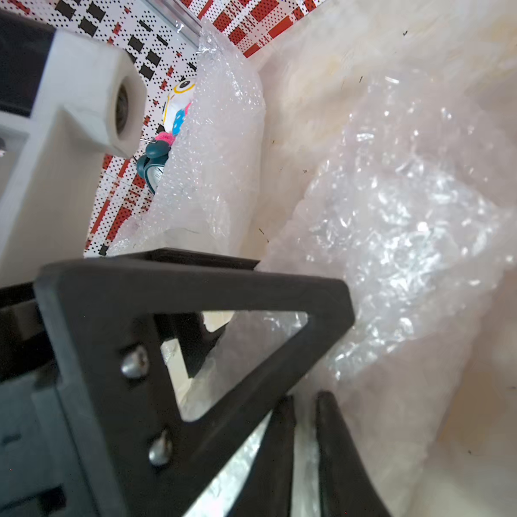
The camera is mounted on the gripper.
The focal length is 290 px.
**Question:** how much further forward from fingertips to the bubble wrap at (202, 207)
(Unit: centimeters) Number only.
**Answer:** 20.1

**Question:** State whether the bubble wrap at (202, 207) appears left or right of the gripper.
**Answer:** left

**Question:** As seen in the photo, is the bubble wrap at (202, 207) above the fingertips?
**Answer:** yes

